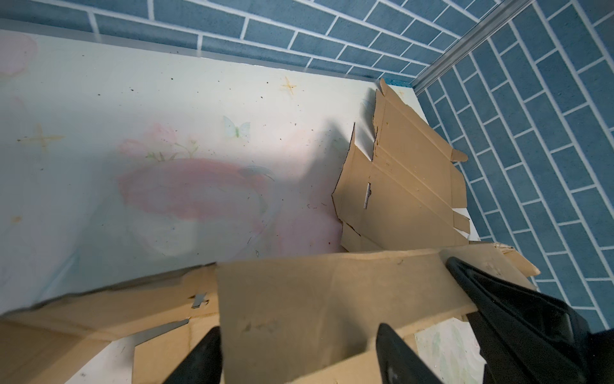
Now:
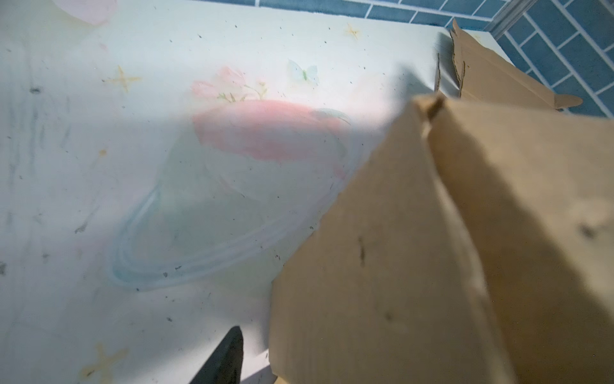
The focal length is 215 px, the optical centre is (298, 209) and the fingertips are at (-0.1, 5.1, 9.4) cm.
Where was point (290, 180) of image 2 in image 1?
[210, 237]
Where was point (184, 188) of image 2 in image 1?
[104, 250]
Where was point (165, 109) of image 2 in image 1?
[88, 170]
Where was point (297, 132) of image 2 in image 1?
[223, 190]
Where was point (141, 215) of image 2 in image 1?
[58, 280]
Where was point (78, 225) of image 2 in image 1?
out of view
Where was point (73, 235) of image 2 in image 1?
out of view
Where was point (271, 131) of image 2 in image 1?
[198, 190]
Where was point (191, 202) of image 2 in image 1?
[111, 264]
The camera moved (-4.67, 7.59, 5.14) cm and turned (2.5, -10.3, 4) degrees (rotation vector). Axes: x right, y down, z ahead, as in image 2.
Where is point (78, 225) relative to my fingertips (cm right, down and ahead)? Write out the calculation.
Same point in image 1: out of view, so can't triangulate
Depth by eye ≈ 15.6 cm
Right of the camera ≈ -15.9 cm
Down from the camera ≈ 1.0 cm
From the fingertips = (right, down, depth) − fingertips = (-15.9, 1.0, 15.6) − (-0.1, 5.1, 9.4) = (-15.8, -4.1, 6.2) cm
Between the fingers? no
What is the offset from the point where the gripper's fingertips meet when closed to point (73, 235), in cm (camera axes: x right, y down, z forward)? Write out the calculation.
Same point in image 1: out of view, so can't triangulate
Depth by eye ≈ 15.3 cm
Right of the camera ≈ -16.0 cm
Down from the camera ≈ 1.7 cm
From the fingertips = (right, down, depth) − fingertips = (-16.0, 1.7, 15.3) − (-0.1, 5.1, 9.4) = (-15.9, -3.4, 5.9) cm
Between the fingers? no
